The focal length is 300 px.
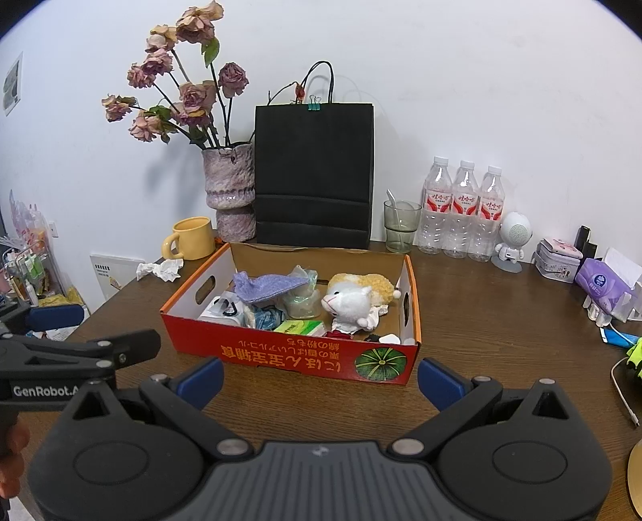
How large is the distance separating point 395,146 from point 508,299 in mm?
413

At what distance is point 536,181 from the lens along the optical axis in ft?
1.78

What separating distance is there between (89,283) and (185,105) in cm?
125.2

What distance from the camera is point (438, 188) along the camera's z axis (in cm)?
58.9

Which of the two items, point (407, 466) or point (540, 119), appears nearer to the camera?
point (407, 466)

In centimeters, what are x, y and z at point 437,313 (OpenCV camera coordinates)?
(19.6, 4.1, 47.5)

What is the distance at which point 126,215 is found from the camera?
0.92 m

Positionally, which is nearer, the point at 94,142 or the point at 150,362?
the point at 150,362

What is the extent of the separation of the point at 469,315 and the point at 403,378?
210mm

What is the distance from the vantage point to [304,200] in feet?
2.02

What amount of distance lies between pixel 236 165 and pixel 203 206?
0.852 feet

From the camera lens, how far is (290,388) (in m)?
0.35

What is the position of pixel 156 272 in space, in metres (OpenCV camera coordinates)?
(-0.355, -0.035, 0.574)

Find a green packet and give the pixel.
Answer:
(301, 327)

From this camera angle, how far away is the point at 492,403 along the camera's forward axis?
7.4 centimetres

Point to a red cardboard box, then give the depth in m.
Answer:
[257,353], 0.357 m

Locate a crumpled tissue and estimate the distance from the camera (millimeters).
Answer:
[160, 269], 585 millimeters

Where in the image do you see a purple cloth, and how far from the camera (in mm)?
(269, 287), 413 mm

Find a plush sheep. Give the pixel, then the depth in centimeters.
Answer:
(353,300), 37.9 centimeters

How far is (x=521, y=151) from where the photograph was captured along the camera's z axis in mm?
521

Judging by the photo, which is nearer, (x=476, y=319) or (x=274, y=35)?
(x=476, y=319)

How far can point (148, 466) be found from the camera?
0.04 m
